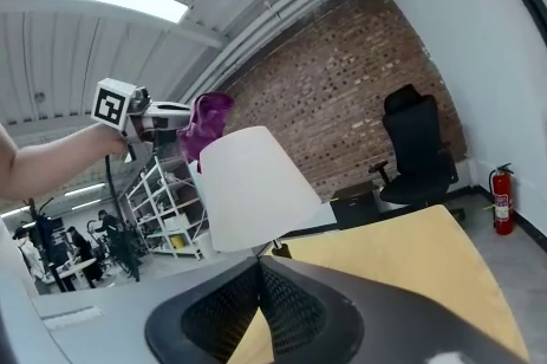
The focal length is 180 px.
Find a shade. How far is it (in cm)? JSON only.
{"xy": [251, 184], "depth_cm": 25.4}
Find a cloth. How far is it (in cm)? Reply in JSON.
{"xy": [209, 117], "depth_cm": 31.6}
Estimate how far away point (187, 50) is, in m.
2.018
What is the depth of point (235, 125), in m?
2.595
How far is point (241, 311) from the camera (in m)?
0.084
